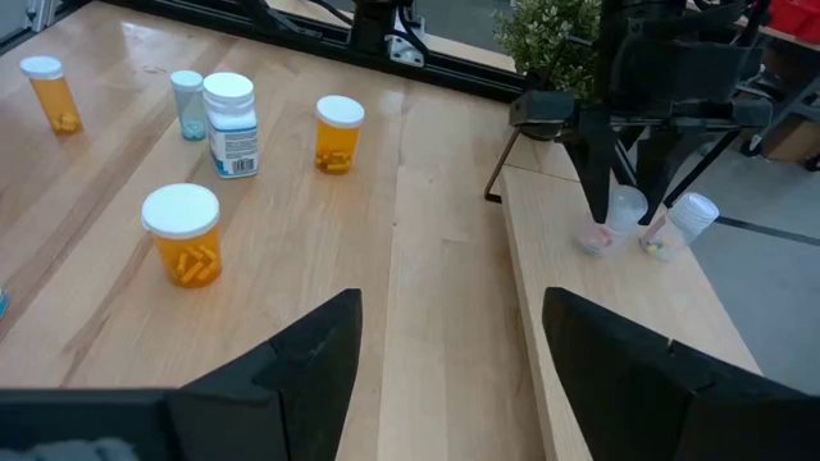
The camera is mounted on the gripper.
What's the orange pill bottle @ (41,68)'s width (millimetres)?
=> Somewhere near 25 millimetres.
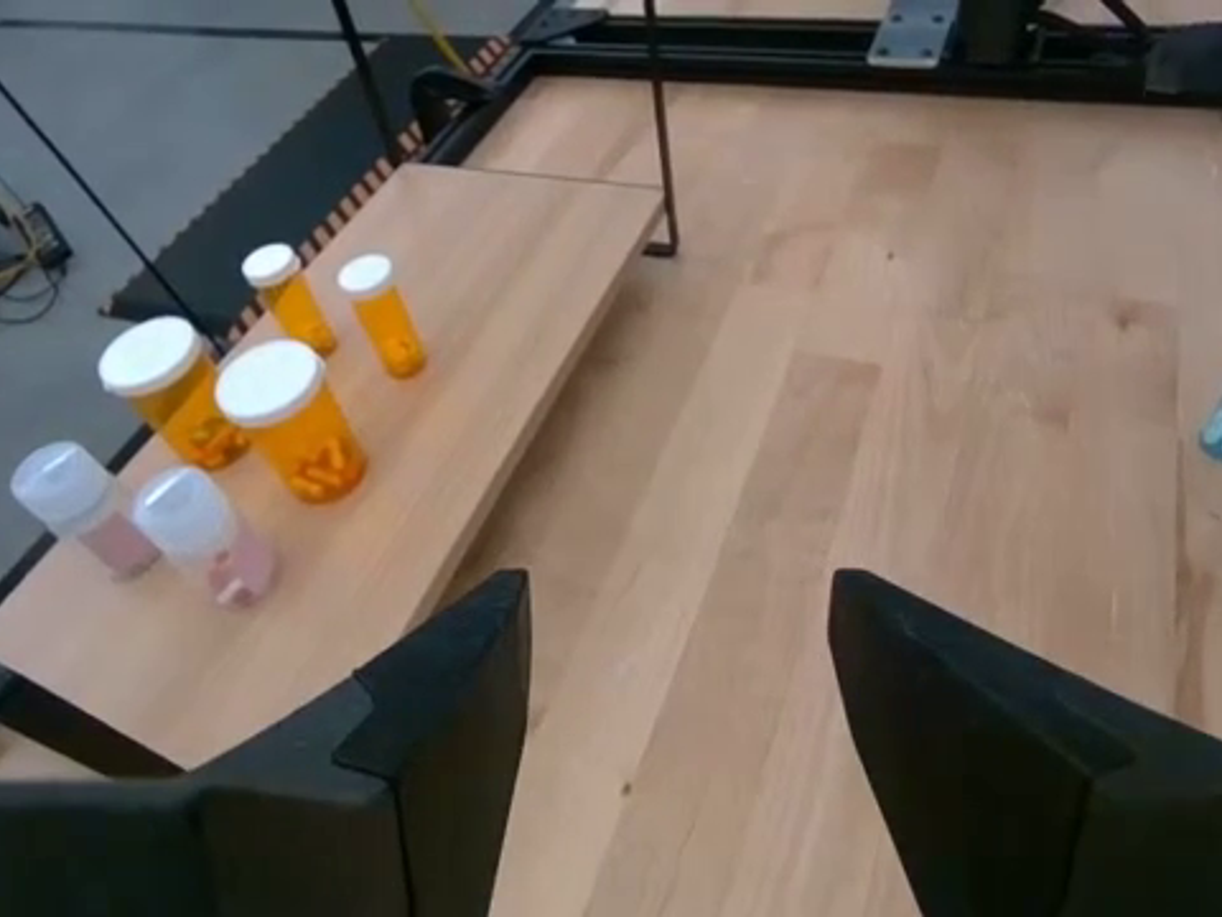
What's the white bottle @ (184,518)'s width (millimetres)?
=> Somewhere near 30 millimetres.
